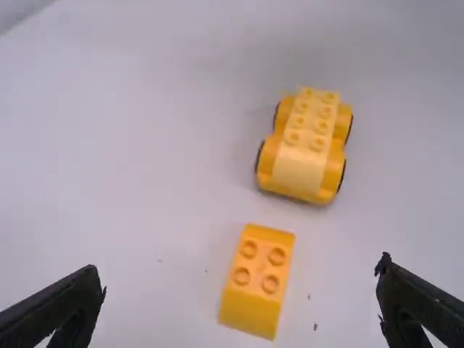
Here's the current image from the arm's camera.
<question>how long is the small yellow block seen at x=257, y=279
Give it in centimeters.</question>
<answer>It's 5.8 cm long.</answer>
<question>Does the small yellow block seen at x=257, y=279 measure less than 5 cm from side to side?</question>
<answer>yes</answer>
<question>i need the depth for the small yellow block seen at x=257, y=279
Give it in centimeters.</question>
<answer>Somewhere near 15.2 cm.</answer>
